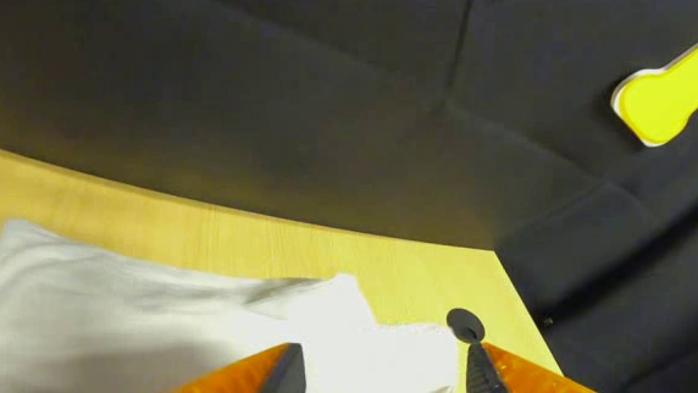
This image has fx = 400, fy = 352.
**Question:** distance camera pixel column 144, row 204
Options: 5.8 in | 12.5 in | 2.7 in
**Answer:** 12.5 in

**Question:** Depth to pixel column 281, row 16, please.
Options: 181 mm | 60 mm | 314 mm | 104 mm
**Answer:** 181 mm

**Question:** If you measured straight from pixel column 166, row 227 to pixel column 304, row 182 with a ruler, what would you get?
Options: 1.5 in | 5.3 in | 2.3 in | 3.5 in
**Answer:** 5.3 in

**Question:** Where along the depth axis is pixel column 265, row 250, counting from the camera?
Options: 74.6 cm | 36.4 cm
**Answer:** 36.4 cm

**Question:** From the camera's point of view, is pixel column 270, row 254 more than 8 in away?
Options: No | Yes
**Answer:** Yes

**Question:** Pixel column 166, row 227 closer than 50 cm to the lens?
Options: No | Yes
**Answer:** Yes

